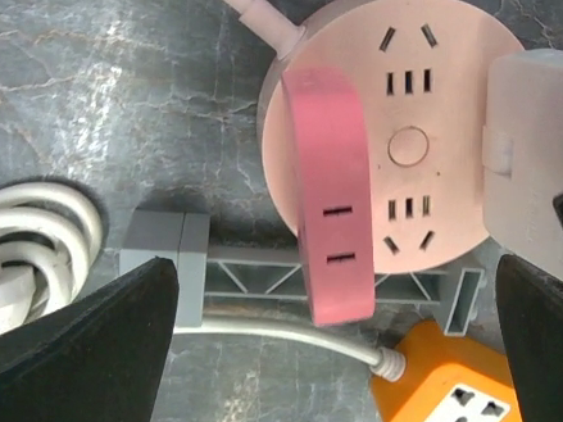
- What's the camera's distance to the pink plug @ [318, 90]?
- 132 millimetres.
- How far to the side of the end effector does the pink plug @ [318, 90] lie?
- Left: 3 millimetres.
